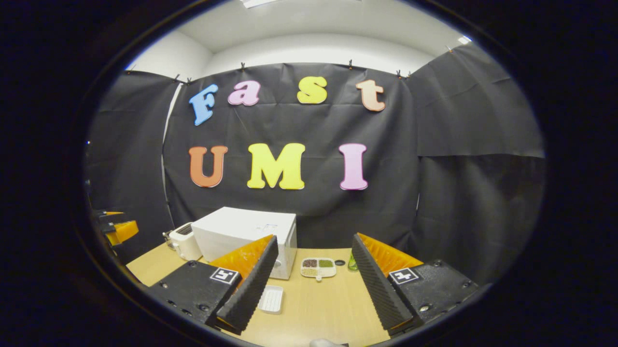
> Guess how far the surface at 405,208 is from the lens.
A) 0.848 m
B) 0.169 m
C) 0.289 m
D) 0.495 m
A
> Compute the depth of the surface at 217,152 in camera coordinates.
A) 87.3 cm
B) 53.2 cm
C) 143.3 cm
A
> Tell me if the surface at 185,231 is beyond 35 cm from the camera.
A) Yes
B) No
A
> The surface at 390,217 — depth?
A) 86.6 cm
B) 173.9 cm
A
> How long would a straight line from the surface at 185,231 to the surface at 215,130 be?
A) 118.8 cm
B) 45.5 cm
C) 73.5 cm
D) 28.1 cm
C
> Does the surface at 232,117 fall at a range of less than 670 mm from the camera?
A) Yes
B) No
B
